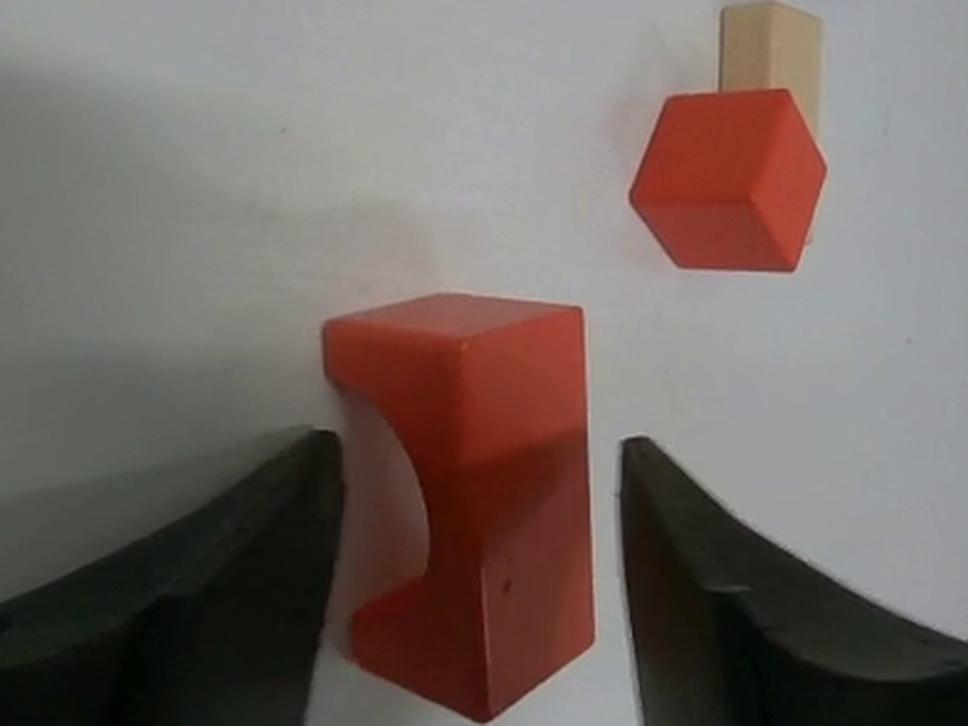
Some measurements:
Question: If the arm slides the upright red-orange arch block @ 467,490 to the right in the image, does that move it away from or toward the pale tan block @ 774,50?
Answer: toward

Question: Someone behind the camera is looking at the upright red-orange arch block @ 467,490. Which way should they turn their head to see the pale tan block @ 774,50, right or left?
Answer: right

Question: If the two were slid sideways, each keeping its distance from the camera, until they overlapped in the picture, which of the red-orange cube @ 727,181 or the upright red-orange arch block @ 467,490 would be partly hidden?
Answer: the red-orange cube

Question: Cutting away the image from the bottom up, is the pale tan block @ 774,50 gone before the red-orange cube @ 727,181?
Answer: no

Question: Which direction should the red-orange cube @ 727,181 be pushed, away from the camera or toward the camera, so it ends up the same distance from the lens as the upright red-orange arch block @ 467,490?
Answer: toward the camera

Question: If the red-orange cube @ 727,181 were pushed sideways toward the image's middle, would it go right or left?
Answer: left

